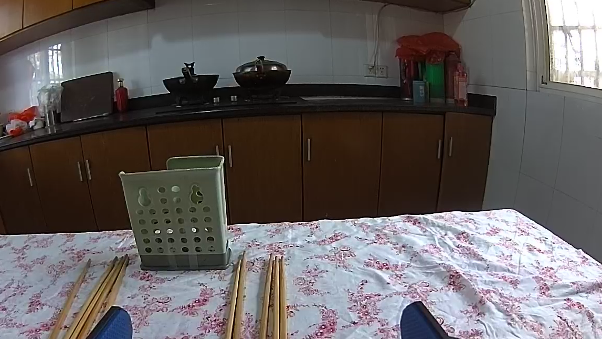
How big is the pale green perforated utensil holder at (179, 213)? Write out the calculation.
True size ≈ 15.5 cm
Edges: (170, 158), (179, 269)
Size in the image = √((179 - 170)² + (269 - 158)²) = 111 px
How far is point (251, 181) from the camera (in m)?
1.596
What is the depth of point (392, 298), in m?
0.351
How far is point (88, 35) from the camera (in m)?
1.739
